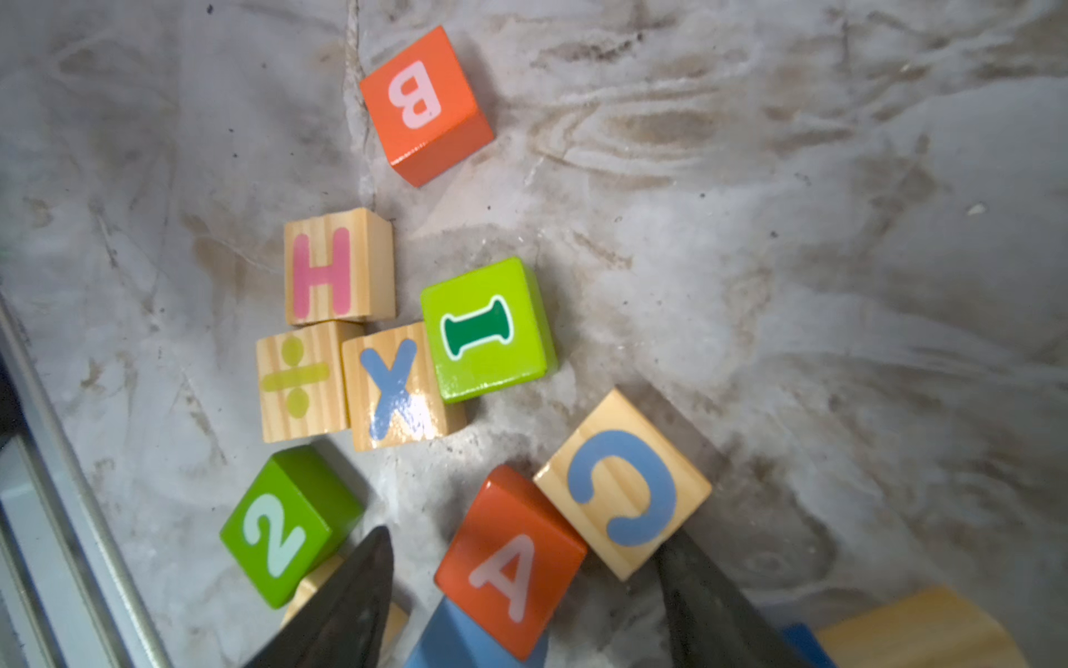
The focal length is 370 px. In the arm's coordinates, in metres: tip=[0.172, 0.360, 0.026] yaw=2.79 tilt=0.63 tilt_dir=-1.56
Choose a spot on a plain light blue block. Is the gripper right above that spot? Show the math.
Plain light blue block: pixel (454, 643)
Where the gripper would land: (528, 545)
Offset right in the image: about -0.019 m
Offset up in the image: about -0.023 m
Image right, in the arm's axes = (cos(yaw), sin(yaw)) = (cos(2.79), sin(2.79)) = (-0.939, 0.344)
Image up, in the arm's axes = (-sin(yaw), cos(yaw)) = (-0.344, -0.939)
Move = offset right * image right + offset up * image up = -0.019 * (-0.939, 0.344) + (-0.023) * (-0.344, -0.939) = (0.026, 0.015) m
Target = tip + move = (0.172, 0.360) + (0.026, 0.015) = (0.198, 0.375) m
Distance to move = sqrt(0.026^2 + 0.015^2) = 0.030 m
Lined up (within 0.02 m)? 0.030 >= 0.02, so no
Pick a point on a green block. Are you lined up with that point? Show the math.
Green block: pixel (298, 511)
Where the gripper would land: (528, 545)
Offset right in the image: about -0.066 m
Offset up in the image: about 0.003 m
Image right, in the arm's axes = (cos(yaw), sin(yaw)) = (cos(2.79), sin(2.79)) = (-0.939, 0.344)
Image up, in the arm's axes = (-sin(yaw), cos(yaw)) = (-0.344, -0.939)
Move = offset right * image right + offset up * image up = -0.066 * (-0.939, 0.344) + 0.003 * (-0.344, -0.939) = (0.061, -0.026) m
Target = tip + move = (0.172, 0.360) + (0.061, -0.026) = (0.233, 0.334) m
Distance to move = sqrt(0.061^2 + (-0.026)^2) = 0.066 m
Lined up (within 0.02 m)? 0.066 >= 0.02, so no
